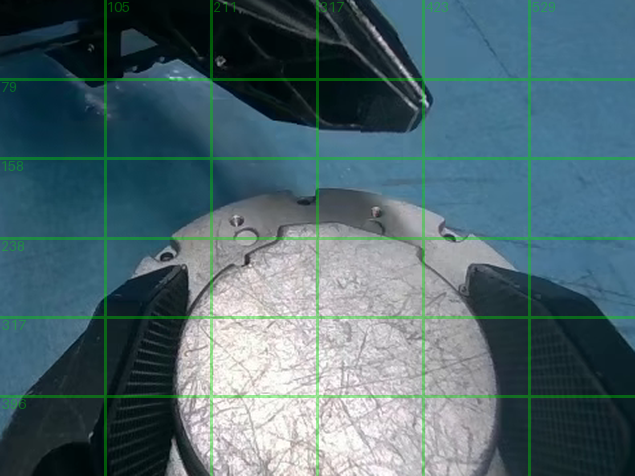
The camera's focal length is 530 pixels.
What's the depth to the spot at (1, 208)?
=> 14.0 cm.
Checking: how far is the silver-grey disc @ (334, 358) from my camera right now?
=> 9.0 cm.
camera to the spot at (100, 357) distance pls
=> 6.9 cm.
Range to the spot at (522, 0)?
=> 22.5 cm.
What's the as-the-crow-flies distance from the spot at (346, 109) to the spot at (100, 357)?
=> 6.8 cm.
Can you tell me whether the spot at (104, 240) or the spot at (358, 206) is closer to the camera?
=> The spot at (358, 206).
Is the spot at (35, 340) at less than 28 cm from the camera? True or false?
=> True.
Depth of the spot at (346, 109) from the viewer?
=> 10.8 cm.
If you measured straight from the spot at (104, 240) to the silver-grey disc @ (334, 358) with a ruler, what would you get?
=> 8.1 cm.
